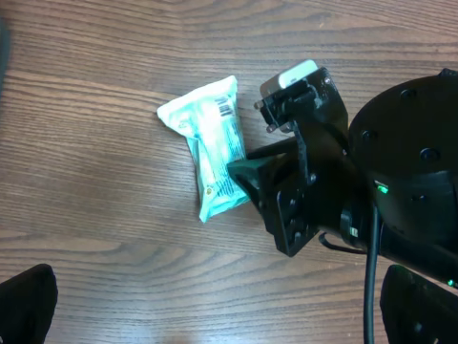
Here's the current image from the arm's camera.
is it lined up with the teal packet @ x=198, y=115 within 4 centimetres or not
Yes or no? -> Yes.
Is the gripper going to be short of the teal packet even after moving 10 centimetres in the direction it points? Yes or no? -> Yes.
